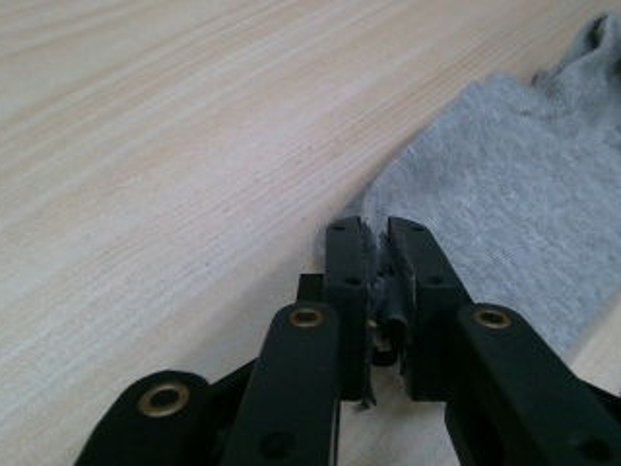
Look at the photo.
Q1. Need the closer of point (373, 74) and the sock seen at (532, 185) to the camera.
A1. the sock seen at (532, 185)

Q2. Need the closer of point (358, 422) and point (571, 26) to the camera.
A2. point (358, 422)

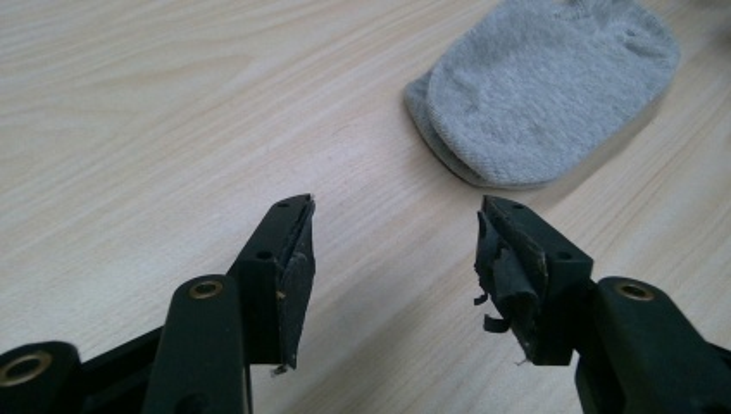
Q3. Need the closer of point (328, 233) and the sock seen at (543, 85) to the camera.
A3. point (328, 233)

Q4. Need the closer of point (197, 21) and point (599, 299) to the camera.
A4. point (599, 299)

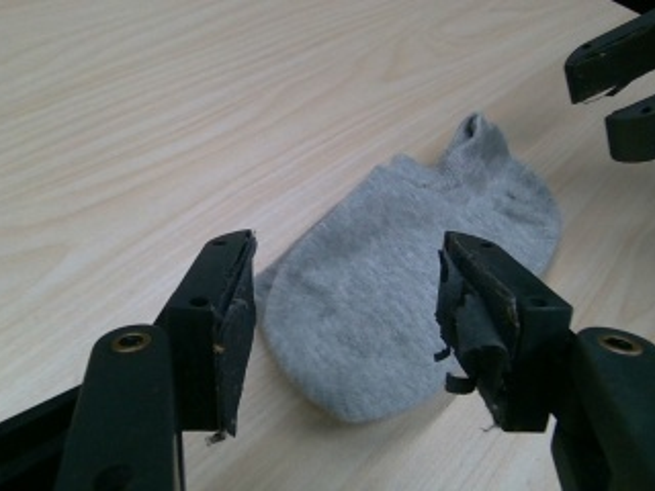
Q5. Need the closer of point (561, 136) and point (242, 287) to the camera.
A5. point (242, 287)

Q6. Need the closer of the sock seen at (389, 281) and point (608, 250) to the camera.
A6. the sock seen at (389, 281)

